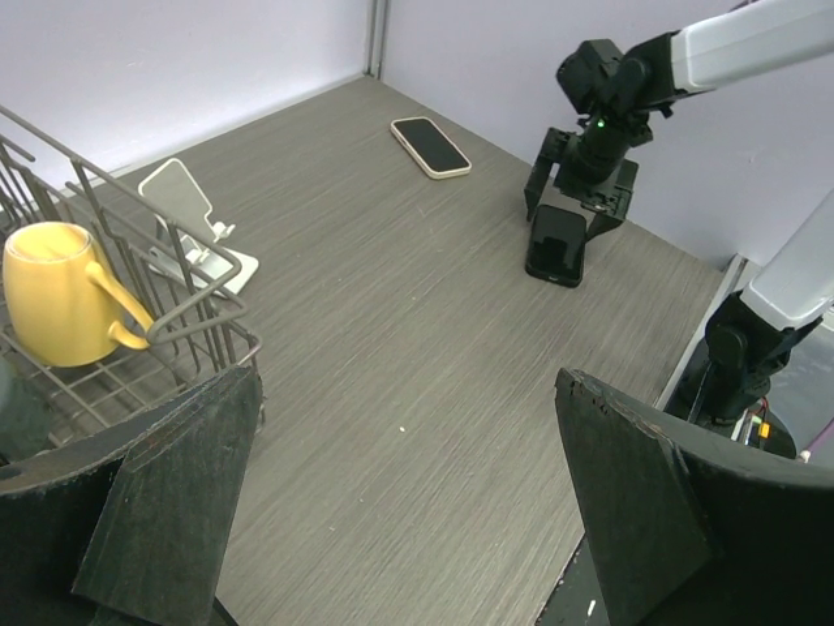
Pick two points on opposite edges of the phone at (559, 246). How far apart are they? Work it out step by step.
Physical size ≈ 7.6 cm
Edges: (530, 241), (583, 250)
Apparent size = sqrt((583 - 530)^2 + (250 - 241)^2) = 54 px
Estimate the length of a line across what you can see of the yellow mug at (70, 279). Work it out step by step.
Physical size ≈ 12.0 cm
Edges: (54, 222), (93, 361)
Apparent size = sqrt((93 - 54)^2 + (361 - 222)^2) = 144 px
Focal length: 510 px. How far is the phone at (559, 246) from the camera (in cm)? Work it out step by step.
Depth = focal length * physical size / apparent size = 510 * 7.6 / 54 = 71.8 cm
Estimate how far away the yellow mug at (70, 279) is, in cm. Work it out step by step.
Depth = focal length * physical size / apparent size = 510 * 12.0 / 144 = 42.5 cm
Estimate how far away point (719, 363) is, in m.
0.51
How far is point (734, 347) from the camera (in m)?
0.48
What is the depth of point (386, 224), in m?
0.69
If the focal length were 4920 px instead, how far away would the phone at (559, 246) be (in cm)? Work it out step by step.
Depth = focal length * physical size / apparent size = 4920 * 7.6 / 54 = 692.4 cm
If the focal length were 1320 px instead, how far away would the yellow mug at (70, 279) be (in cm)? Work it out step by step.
Depth = focal length * physical size / apparent size = 1320 * 12.0 / 144 = 110.0 cm
